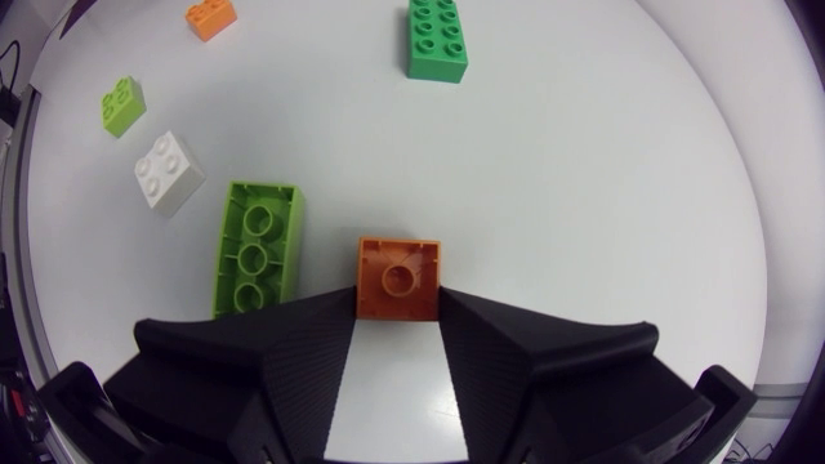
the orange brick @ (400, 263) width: 3.1 centimeters
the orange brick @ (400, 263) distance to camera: 10.9 centimeters
